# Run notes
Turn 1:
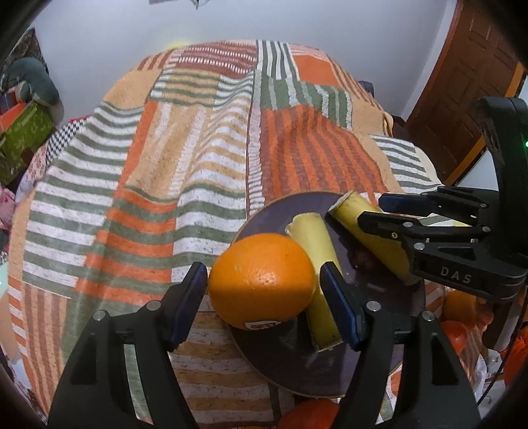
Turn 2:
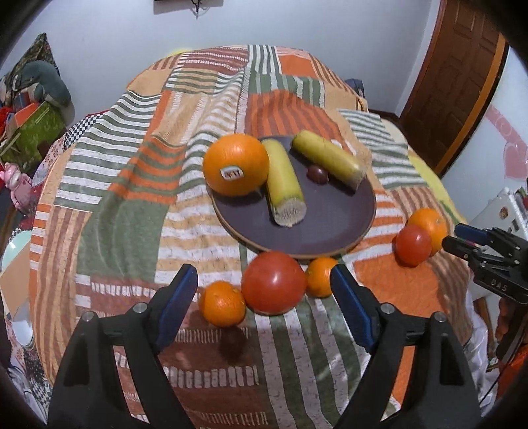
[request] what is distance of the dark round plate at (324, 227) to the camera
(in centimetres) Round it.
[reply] 21 centimetres
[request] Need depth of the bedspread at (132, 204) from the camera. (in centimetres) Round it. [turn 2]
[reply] 20 centimetres
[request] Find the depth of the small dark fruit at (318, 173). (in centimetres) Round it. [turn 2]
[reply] 24 centimetres
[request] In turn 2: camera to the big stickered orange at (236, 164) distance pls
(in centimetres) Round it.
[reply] 17 centimetres
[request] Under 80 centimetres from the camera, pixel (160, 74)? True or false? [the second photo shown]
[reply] true
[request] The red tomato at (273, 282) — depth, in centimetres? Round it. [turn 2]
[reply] 13 centimetres
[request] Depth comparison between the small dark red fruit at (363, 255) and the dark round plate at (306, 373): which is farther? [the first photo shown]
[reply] the small dark red fruit
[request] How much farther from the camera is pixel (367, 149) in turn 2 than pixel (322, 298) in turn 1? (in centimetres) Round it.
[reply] 17 centimetres
